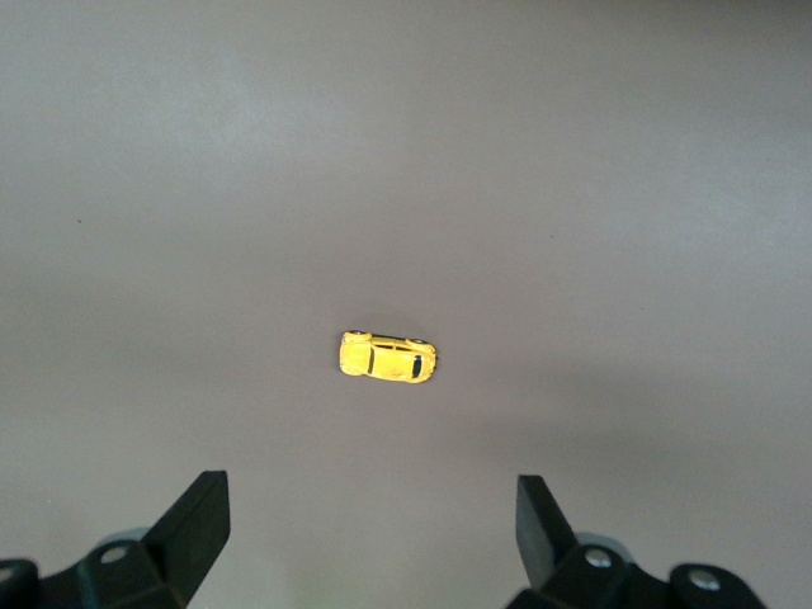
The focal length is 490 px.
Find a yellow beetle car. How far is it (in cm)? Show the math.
Pixel: (387, 355)
Endpoints: (338, 351), (435, 365)
Apparent span = √((435 - 338)² + (365 - 351)²) = 98 px
Physical span ≈ 10.7 cm
Depth = focal length · physical span / apparent span = 490 · 10.7 / 98 = 53.5 cm
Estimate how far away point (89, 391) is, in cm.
58.3
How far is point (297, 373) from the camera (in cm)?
56.9
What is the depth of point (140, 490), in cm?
60.4
